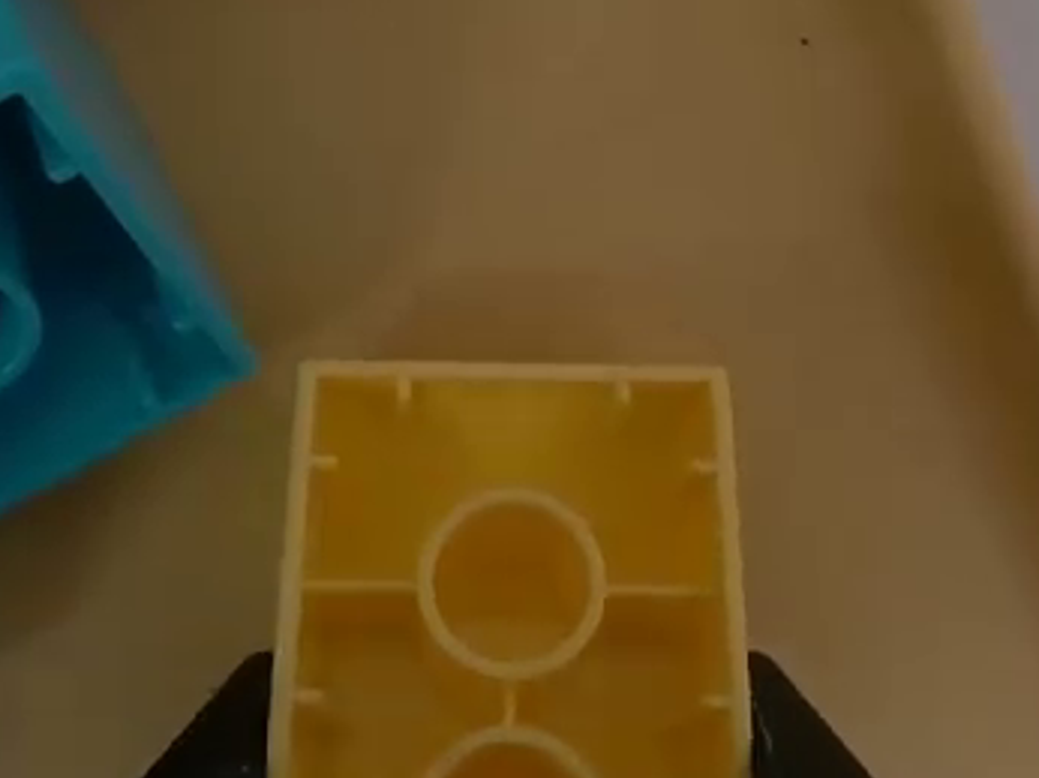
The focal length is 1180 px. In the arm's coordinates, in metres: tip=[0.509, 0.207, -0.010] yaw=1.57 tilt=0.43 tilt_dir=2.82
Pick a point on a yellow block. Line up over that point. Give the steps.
Yellow block: pixel (508, 683)
Where the gripper would land: (491, 722)
Offset right in the picture ≈ -0.001 m
Offset up in the picture ≈ 0.009 m
Picture right, in the arm's axes = (cos(yaw), sin(yaw)) = (cos(1.57), sin(1.57)) = (0.001, 1.000)
Picture up, in the arm's axes = (-sin(yaw), cos(yaw)) = (-1.000, 0.001)
Move = offset right × picture right + offset up × picture up = -0.001 × (0.001, 1.000) + 0.009 × (-1.000, 0.001) = (-0.009, -0.001) m
Target = tip + move = (0.509, 0.207) + (-0.009, -0.001) = (0.500, 0.206) m
Distance to move = √((-0.009)² + (-0.001)²) = 0.009 m
Lined up already (within 0.02 m)? 0.009 < 0.02, so yes
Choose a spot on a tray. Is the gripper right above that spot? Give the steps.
Tray: pixel (1001, 199)
Where the gripper would land: (491, 722)
Offset right in the picture ≈ 0.045 m
Offset up in the picture ≈ 0.042 m
Picture right, in the arm's axes = (cos(yaw), sin(yaw)) = (cos(1.57), sin(1.57)) = (0.001, 1.000)
Picture up, in the arm's axes = (-sin(yaw), cos(yaw)) = (-1.000, 0.001)
Move = offset right × picture right + offset up × picture up = 0.045 × (0.001, 1.000) + 0.042 × (-1.000, 0.001) = (-0.042, 0.045) m
Target = tip + move = (0.509, 0.207) + (-0.042, 0.045) = (0.467, 0.252) m
Distance to move = √((-0.042)² + 0.045²) = 0.062 m
Lined up (within 0.02 m)? 0.062 ≥ 0.02, so no
